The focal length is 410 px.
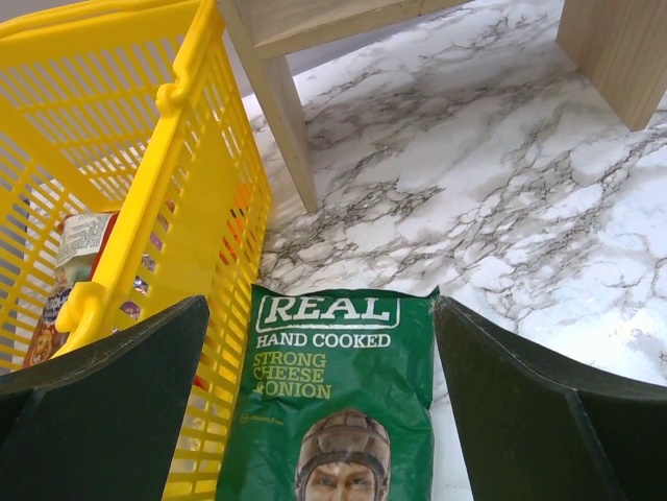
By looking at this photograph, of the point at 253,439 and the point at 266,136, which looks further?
the point at 266,136

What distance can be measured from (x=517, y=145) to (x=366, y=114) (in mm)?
206

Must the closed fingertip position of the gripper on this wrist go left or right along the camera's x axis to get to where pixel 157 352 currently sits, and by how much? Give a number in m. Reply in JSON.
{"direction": "left", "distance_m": 0.042}

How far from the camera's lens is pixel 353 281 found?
0.44m

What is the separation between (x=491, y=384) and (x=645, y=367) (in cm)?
33.1

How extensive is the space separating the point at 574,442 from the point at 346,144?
20.34 inches

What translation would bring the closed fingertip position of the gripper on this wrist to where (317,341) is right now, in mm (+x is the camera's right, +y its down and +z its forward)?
(-10, 57, 212)

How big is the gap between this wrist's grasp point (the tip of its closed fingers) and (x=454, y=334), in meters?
0.05

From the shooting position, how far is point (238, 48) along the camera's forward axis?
32.0 cm

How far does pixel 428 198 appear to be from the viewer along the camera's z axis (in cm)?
47.2

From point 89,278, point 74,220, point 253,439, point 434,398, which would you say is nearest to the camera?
point 253,439

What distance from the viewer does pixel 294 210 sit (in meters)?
0.51

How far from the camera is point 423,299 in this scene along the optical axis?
1.240 feet

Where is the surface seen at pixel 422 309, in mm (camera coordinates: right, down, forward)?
(78, 48, 367)

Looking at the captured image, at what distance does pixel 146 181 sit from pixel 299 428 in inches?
8.68

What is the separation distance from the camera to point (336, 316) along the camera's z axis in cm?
36.7

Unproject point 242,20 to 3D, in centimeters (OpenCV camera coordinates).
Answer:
(-7.1, -17.7, 30.5)

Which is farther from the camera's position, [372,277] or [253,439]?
[372,277]

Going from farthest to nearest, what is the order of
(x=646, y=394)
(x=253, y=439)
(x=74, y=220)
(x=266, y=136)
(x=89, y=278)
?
(x=266, y=136), (x=74, y=220), (x=89, y=278), (x=253, y=439), (x=646, y=394)

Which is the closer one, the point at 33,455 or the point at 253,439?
the point at 33,455

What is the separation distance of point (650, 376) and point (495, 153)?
0.28 metres

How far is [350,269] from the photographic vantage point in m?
0.45

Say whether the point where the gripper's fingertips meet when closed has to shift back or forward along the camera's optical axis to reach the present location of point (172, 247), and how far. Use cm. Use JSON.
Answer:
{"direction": "forward", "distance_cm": 12.3}

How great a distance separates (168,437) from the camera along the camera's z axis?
117 mm

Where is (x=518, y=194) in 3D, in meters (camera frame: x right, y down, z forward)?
(0.202, -0.067, 0.450)

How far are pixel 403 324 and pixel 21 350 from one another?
420 millimetres

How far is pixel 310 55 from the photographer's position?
650mm
